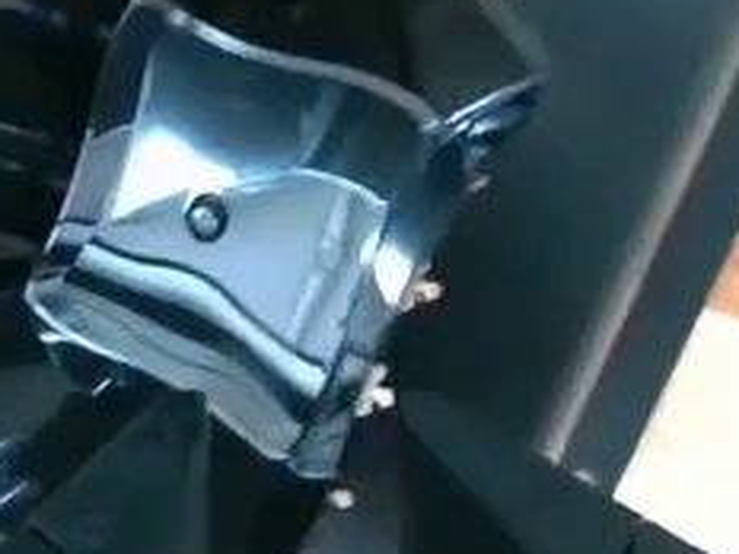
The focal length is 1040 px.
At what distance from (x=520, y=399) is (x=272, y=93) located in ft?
0.17

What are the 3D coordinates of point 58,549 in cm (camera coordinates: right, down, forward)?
(-2.1, 1.8, 6.8)

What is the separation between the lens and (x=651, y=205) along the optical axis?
0.427 ft

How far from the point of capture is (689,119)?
12.8 cm

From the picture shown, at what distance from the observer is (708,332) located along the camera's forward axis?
258 millimetres

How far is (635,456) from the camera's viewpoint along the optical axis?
0.26 m

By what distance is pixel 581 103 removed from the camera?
132mm

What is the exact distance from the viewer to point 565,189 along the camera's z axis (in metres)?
0.13

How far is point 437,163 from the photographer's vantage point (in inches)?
4.22

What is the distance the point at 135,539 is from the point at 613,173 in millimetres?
82

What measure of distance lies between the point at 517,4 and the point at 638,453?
0.517ft

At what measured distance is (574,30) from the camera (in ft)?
0.43

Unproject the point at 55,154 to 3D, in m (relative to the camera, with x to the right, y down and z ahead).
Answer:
(-0.042, -0.016, 0.134)

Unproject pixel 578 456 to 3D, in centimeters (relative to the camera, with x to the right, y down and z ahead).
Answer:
(5.0, 4.5, 26.9)

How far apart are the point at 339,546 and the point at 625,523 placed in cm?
7.3

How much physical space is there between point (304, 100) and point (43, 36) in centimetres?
4.0

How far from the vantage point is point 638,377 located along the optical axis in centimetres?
26.4
